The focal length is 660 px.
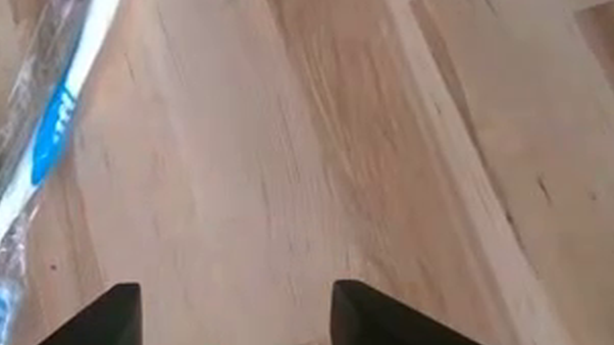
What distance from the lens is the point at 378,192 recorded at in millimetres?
212

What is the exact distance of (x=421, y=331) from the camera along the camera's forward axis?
87 millimetres

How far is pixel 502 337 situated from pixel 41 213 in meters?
0.145

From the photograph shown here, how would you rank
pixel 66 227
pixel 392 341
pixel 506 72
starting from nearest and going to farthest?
pixel 392 341 → pixel 66 227 → pixel 506 72

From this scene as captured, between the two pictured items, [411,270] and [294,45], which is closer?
[411,270]

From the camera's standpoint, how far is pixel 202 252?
20.3 centimetres

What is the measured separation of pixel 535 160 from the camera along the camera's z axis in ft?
0.712

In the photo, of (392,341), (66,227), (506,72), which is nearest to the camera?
(392,341)

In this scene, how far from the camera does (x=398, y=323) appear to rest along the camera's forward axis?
0.090m

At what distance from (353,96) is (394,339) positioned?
5.69 inches

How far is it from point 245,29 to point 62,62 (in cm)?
6.4

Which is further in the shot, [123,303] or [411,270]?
[411,270]

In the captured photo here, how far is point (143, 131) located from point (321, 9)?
0.074 m

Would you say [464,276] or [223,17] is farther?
[223,17]

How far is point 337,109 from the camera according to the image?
220mm

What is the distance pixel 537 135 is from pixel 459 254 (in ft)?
0.149

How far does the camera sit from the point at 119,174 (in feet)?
0.687

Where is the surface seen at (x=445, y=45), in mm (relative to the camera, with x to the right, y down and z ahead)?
(44, -41, 228)

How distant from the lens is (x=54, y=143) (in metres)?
0.203

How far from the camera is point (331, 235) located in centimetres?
20.6

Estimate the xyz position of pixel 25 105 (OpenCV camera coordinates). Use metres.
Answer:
(-0.096, -0.023, 0.213)

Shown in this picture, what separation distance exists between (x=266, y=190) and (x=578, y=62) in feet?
0.351

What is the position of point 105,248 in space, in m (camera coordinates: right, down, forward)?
(-0.064, 0.024, 0.201)
